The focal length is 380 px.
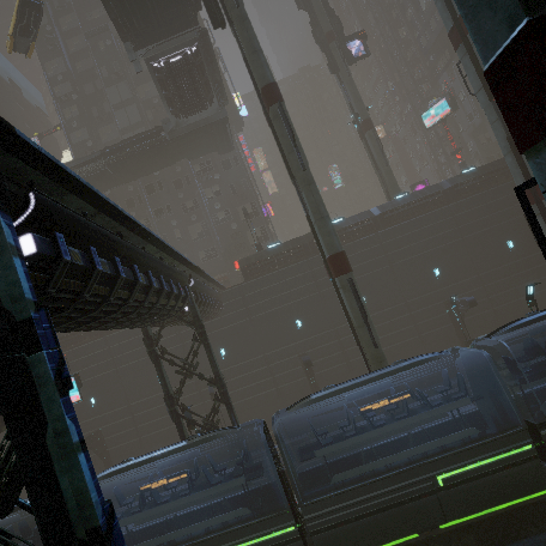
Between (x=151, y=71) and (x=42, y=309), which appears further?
(x=151, y=71)

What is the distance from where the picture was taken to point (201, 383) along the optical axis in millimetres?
30331

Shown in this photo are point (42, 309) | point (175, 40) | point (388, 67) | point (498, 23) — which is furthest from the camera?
point (388, 67)

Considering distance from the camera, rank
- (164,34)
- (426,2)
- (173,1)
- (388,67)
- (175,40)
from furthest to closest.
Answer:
1. (388,67)
2. (426,2)
3. (175,40)
4. (164,34)
5. (173,1)

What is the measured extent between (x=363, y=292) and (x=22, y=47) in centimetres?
3182

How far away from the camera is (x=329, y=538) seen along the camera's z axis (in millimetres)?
12648

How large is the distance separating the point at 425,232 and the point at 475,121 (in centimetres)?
2973

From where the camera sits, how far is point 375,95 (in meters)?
76.9

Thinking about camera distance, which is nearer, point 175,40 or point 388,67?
point 175,40

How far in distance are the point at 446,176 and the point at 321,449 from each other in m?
55.7

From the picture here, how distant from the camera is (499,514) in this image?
13825 mm

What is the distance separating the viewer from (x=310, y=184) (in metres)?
19.0

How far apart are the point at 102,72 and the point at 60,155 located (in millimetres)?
22396

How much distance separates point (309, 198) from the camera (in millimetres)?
18923

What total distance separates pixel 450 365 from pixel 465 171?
16.5 m

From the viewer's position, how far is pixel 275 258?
106 ft

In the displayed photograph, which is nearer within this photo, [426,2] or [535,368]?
[535,368]

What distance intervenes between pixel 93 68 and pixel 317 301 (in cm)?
3939

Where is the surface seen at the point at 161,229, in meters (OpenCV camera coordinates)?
(-12.55, -4.72, 41.96)

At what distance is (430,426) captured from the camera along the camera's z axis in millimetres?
15608

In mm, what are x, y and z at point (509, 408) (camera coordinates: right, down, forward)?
(7982, 4690, 13538)

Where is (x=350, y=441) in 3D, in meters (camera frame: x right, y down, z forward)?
(2.64, 5.89, 13.24)

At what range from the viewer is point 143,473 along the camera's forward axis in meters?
29.5
